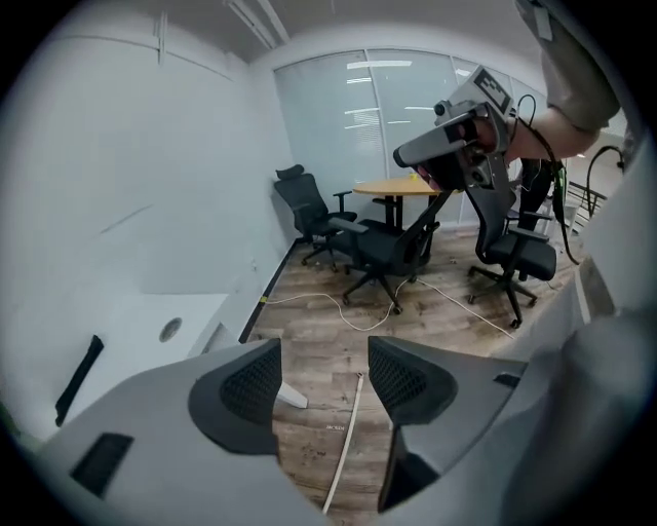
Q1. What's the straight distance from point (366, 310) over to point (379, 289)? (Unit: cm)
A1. 24.9

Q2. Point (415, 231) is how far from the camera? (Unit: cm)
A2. 66.9

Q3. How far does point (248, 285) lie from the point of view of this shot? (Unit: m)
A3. 1.165

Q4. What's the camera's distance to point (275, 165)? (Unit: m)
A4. 1.688

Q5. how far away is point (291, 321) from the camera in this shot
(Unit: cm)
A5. 113.2

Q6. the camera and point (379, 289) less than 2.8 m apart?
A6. Yes.

